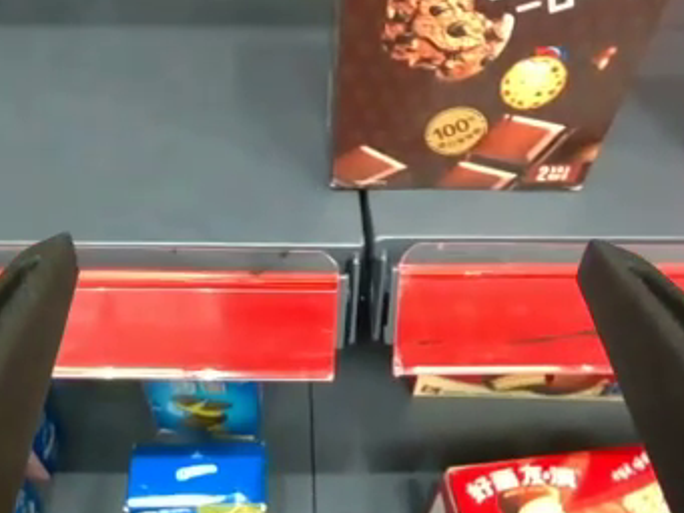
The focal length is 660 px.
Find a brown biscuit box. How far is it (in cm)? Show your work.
Position in the image: (504, 7)
Edge pixels: (337, 54), (640, 54)
Size in pixels = 640 − 337 = 303 px
Real size ≈ 8.9 cm
Depth = focal length × real size / size in pixels = 660 × 8.9 / 303 = 19.4 cm
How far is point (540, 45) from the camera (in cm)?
18.9
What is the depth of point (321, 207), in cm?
23.2
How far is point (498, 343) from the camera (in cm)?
22.6
